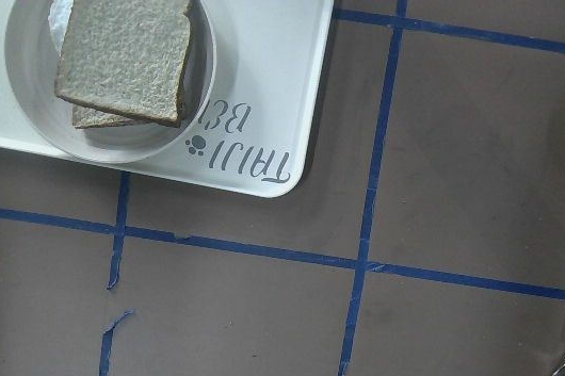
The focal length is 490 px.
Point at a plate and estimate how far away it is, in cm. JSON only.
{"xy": [30, 55], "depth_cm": 48.0}
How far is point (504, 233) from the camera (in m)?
0.49
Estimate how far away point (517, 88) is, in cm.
48.1
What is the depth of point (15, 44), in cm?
47.5
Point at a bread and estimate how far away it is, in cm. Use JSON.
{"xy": [125, 47], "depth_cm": 43.5}
